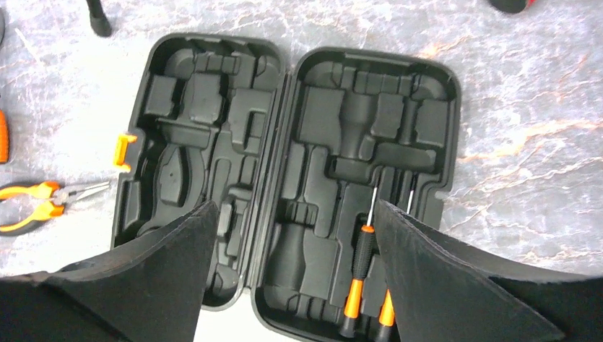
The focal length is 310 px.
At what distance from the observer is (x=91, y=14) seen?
1.071 feet

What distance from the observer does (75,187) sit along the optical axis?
337 millimetres

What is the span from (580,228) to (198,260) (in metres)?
0.31

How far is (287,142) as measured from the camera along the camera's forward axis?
0.28 meters

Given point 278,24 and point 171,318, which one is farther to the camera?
point 278,24

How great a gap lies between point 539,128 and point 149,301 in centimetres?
31.9

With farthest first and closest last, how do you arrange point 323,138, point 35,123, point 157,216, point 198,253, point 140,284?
point 35,123
point 157,216
point 323,138
point 198,253
point 140,284

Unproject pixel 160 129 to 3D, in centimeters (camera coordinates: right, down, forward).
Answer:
(-14.7, -4.4, 32.3)

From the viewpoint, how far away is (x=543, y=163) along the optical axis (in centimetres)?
26.8

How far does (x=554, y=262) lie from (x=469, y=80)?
172 millimetres

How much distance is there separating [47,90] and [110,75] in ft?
0.29

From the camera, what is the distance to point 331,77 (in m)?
0.30

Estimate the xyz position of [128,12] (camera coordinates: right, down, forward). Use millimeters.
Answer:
(-198, -181, 352)

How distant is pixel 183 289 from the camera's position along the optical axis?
0.11 meters

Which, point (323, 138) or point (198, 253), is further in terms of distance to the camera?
point (323, 138)

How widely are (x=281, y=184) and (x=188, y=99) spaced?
0.436ft

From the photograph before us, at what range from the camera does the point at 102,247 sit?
1.120 feet

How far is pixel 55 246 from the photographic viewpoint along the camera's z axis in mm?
353

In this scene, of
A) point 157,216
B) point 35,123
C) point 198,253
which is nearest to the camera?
point 198,253

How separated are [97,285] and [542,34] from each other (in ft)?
1.18

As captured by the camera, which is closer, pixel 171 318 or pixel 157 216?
pixel 171 318

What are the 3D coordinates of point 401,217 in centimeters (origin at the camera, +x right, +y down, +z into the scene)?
(3.7, 1.7, 11.6)

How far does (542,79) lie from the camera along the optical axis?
27.2 cm
